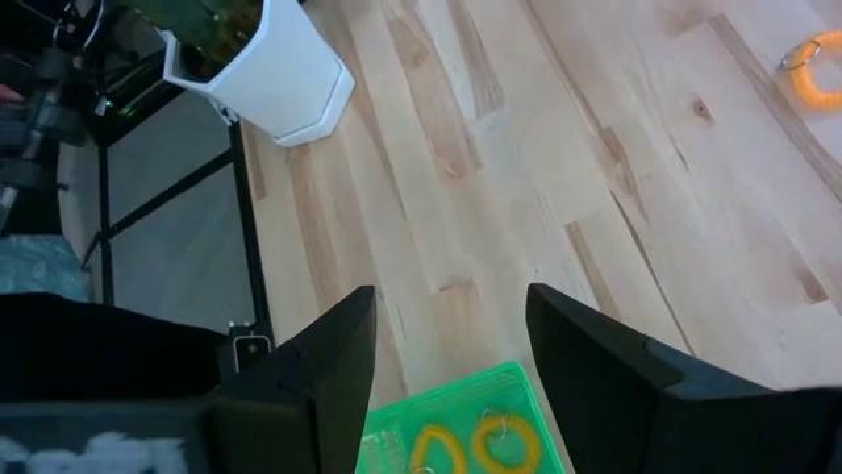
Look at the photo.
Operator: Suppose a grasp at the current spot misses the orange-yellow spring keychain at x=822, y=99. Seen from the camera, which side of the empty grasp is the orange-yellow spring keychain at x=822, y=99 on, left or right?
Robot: right
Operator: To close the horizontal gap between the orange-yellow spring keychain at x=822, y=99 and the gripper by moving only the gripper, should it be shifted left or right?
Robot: right
